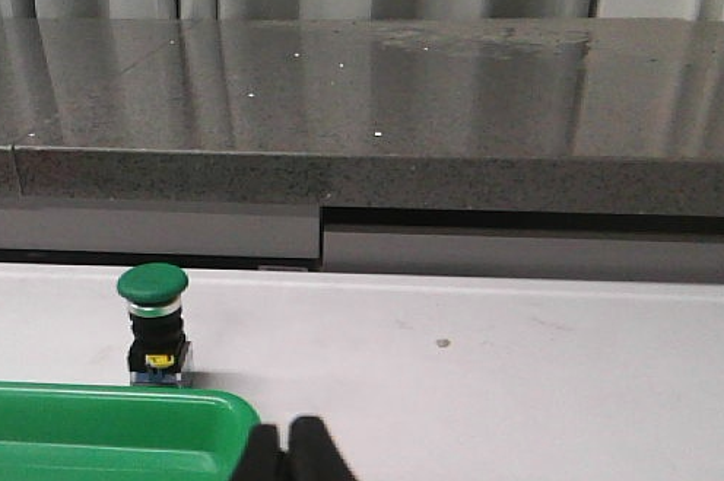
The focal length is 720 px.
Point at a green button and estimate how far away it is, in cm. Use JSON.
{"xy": [156, 282], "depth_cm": 38.7}
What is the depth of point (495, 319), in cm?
48.9
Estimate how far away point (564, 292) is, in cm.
52.1
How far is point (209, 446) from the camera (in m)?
0.374
